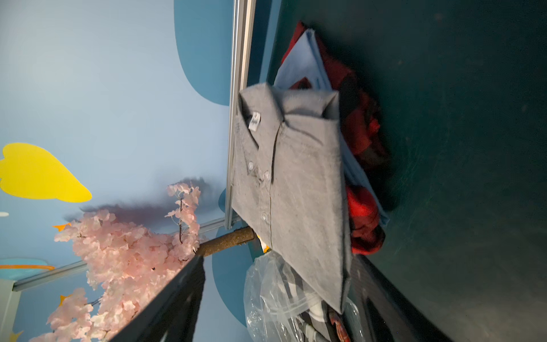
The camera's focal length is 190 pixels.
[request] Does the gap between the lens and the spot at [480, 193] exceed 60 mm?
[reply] Yes.
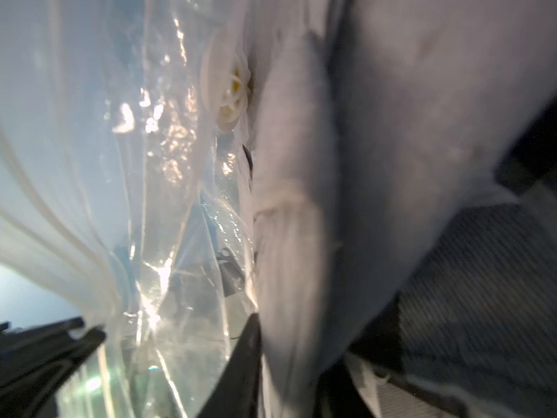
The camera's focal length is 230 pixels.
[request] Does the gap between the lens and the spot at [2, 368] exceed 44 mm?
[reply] Yes.
